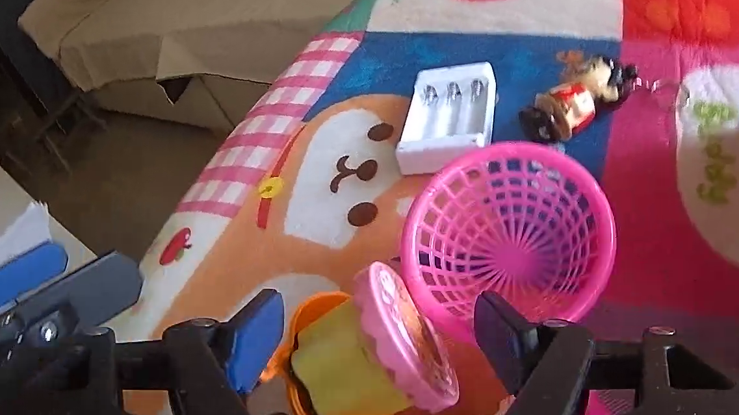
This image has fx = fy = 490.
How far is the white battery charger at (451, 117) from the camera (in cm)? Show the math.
Actual size ≈ 5.1 cm
Endpoints: (404, 124), (493, 112)
Size in pixels = √((493 - 404)² + (124 - 112)²) = 90 px
Distance from the camera = focal length × actual size / size in pixels = 490 × 5.1 / 90 = 27.8 cm
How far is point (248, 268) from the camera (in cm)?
25.5
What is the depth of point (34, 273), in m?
0.200
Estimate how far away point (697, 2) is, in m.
0.264
